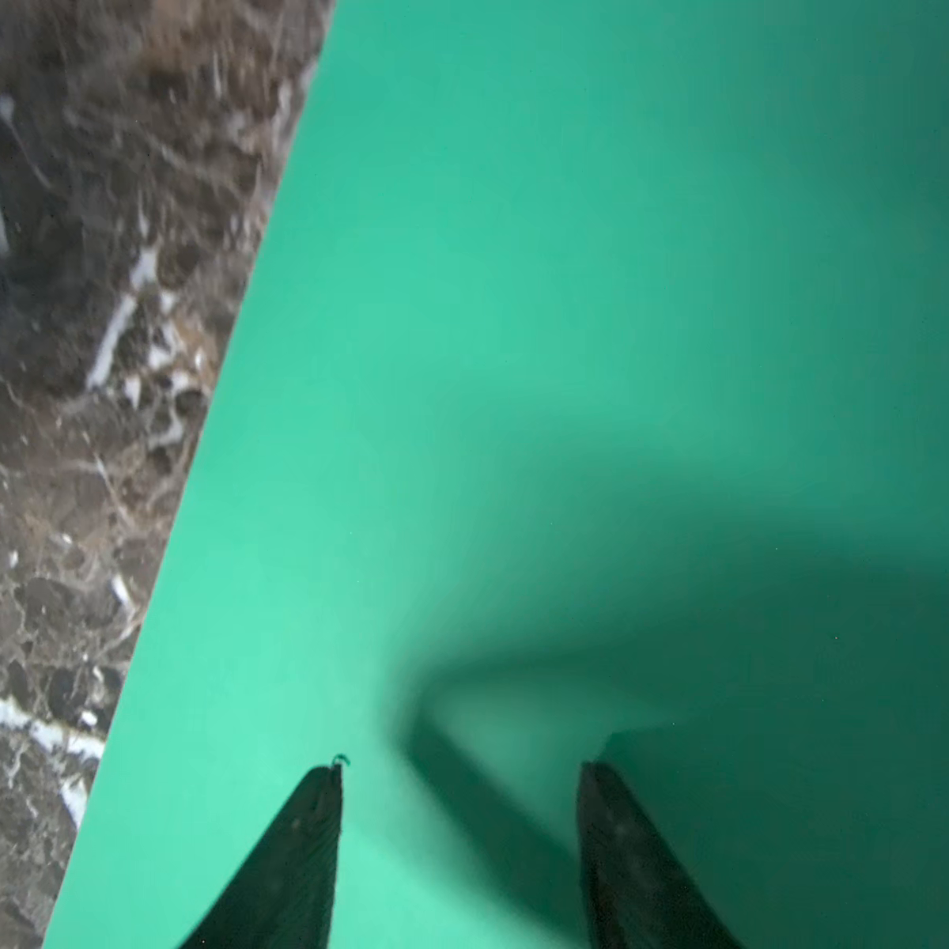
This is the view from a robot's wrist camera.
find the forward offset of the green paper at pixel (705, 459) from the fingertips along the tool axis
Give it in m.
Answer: around 0.020 metres
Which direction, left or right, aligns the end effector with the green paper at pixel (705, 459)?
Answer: right
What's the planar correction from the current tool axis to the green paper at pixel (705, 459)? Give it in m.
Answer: 0.042 metres right and 0.051 metres up
